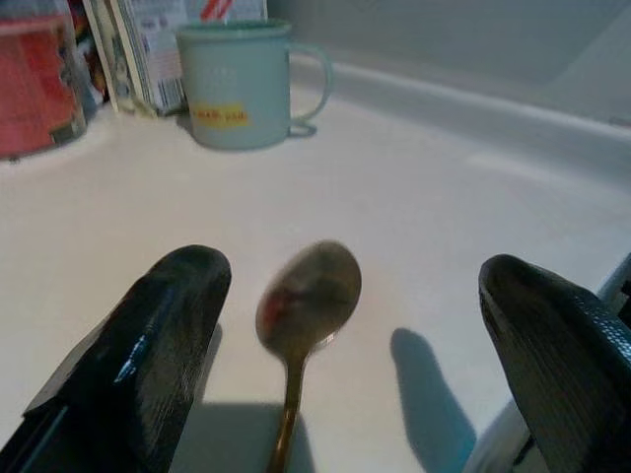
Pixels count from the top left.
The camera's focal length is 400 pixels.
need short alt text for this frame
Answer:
Robot gripper poised around a spoon on a white surface.
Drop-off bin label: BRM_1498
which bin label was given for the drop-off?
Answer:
BRM_1498
In terms of depth, which comes first from the camera: pixel 583,351 or pixel 76,144?
Answer:
Pixel 583,351
the depth at the metal spoon at 307,292?
Answer:
About 16.8 cm
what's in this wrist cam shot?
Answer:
A spoon lies on a white surface between two dark gripper fingers, with a light green mug, a red container and a printed box or carton behind it.
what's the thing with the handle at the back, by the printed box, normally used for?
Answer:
Holding drinks
